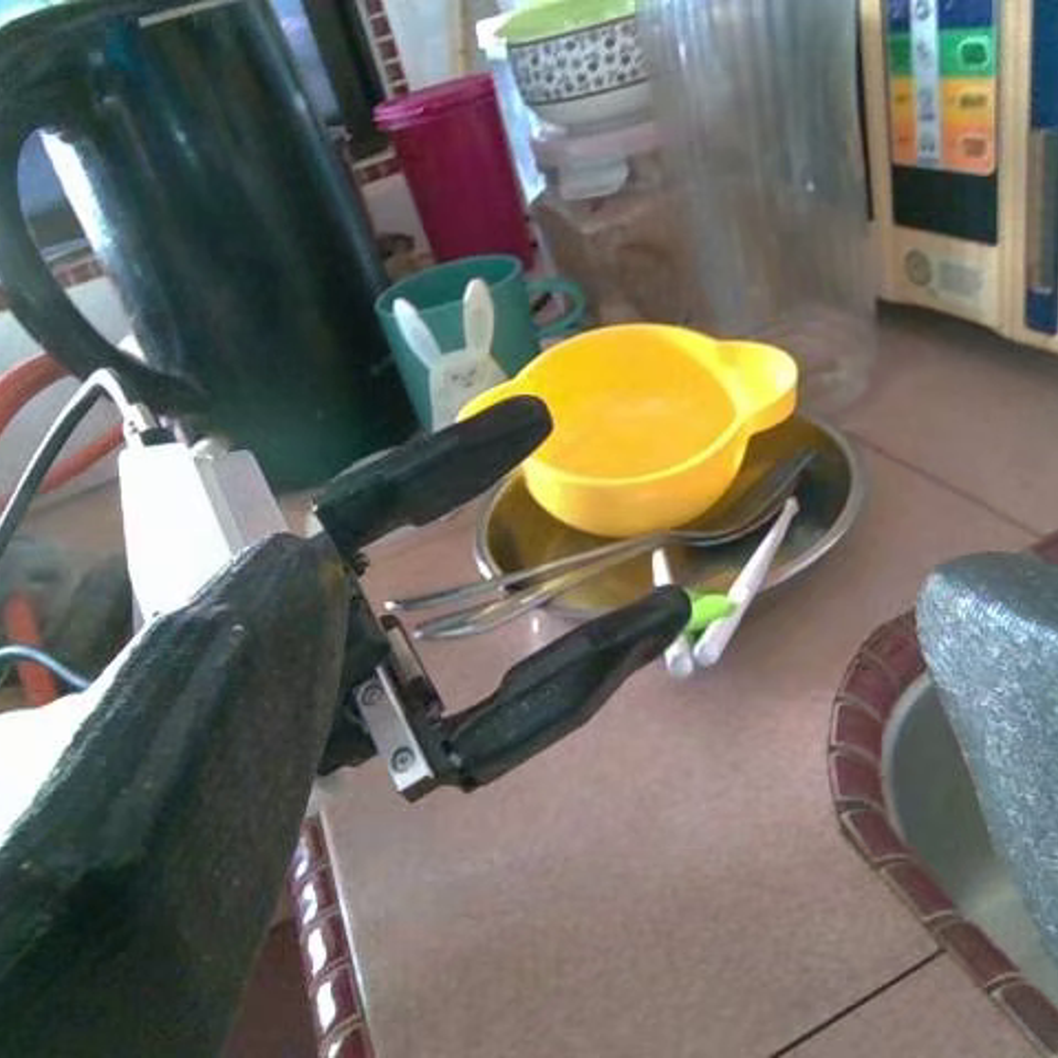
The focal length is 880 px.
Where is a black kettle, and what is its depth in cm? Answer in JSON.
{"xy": [219, 208], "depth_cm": 46.0}
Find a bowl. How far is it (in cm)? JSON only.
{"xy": [660, 406], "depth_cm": 41.4}
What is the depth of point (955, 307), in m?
0.449
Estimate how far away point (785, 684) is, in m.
0.309
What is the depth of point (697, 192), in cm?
42.1
